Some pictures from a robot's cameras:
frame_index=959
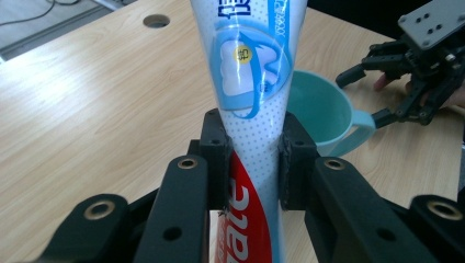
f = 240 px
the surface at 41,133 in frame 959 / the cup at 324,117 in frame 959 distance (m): 0.319
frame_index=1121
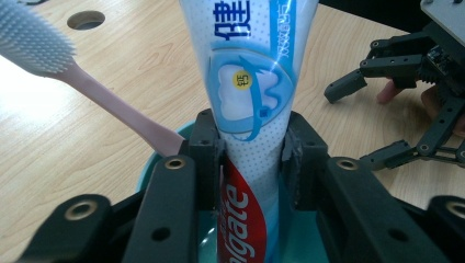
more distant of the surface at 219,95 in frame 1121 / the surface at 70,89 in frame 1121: surface at 70,89 in frame 1121
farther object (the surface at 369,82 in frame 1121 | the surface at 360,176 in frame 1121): surface at 369,82 in frame 1121
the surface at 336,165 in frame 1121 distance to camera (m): 0.075
